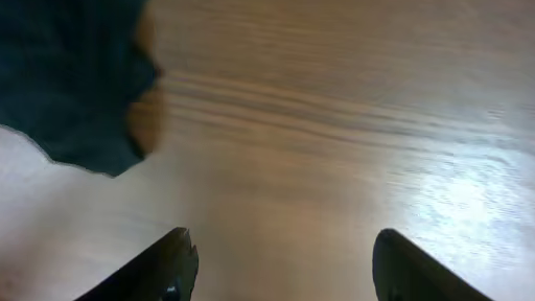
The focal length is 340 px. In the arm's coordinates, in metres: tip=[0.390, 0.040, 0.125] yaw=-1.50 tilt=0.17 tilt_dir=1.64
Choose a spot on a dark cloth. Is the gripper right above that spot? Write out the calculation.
Dark cloth: pixel (52, 70)
Where the gripper would land: (320, 90)
Offset right in the picture ≈ -0.191 m
Offset up in the picture ≈ 0.005 m
Picture right, in the arm's axes = (cos(yaw), sin(yaw)) = (cos(-1.50), sin(-1.50)) = (0.071, -0.997)
Picture up, in the arm's axes = (-sin(yaw), cos(yaw)) = (0.997, 0.071)
Move = offset right · picture right + offset up · picture up = -0.191 · (0.071, -0.997) + 0.005 · (0.997, 0.071) = (-0.009, 0.191) m
Target = tip + move = (0.390, 0.040) + (-0.009, 0.191) = (0.381, 0.231) m
Length of the move = √((-0.009)² + 0.191²) = 0.191 m
Lined up (within 0.02 m)? 0.191 ≥ 0.02, so no
